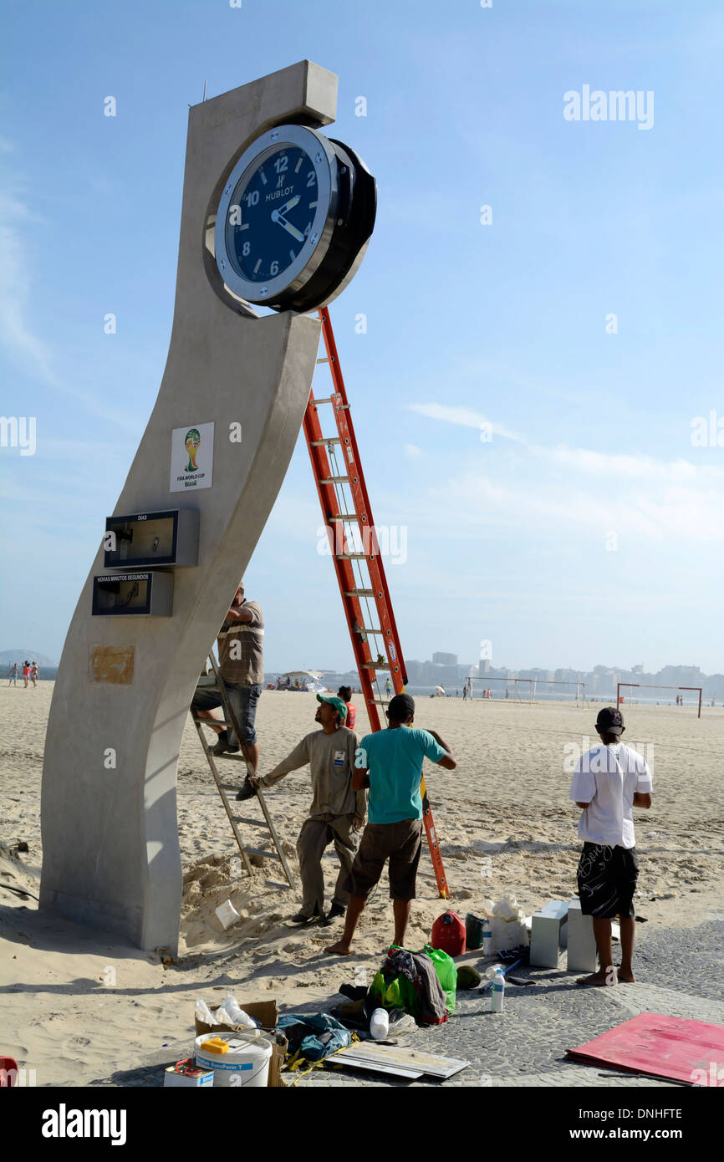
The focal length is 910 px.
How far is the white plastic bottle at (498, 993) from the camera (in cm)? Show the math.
Edges: (499, 968), (496, 1013)
Real size ≈ 26.8 cm
Apparent size = sqrt((499 - 496)^2 + (1013 - 968)^2) = 45 px
Distance = focal length * real size / apparent size = 910 * 26.8 / 45 = 542.0 cm
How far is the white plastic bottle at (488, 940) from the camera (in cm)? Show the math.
Edges: (488, 918), (487, 957)
Real size ≈ 28.5 cm
Apparent size = sqrt((488 - 487)^2 + (957 - 918)^2) = 39 px
Distance = focal length * real size / apparent size = 910 * 28.5 / 39 = 665.0 cm
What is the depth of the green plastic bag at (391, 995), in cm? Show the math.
Edges: (367, 995), (416, 995)
Real size ≈ 28.1 cm
Apparent size = 416 - 367 = 49 px
Distance = focal length * real size / apparent size = 910 * 28.1 / 49 = 521.9 cm
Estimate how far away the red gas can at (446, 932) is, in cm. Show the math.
Edges: (450, 911), (450, 956)
Real size ≈ 33.9 cm
Apparent size = 956 - 911 = 45 px
Distance = focal length * real size / apparent size = 910 * 33.9 / 45 = 685.5 cm
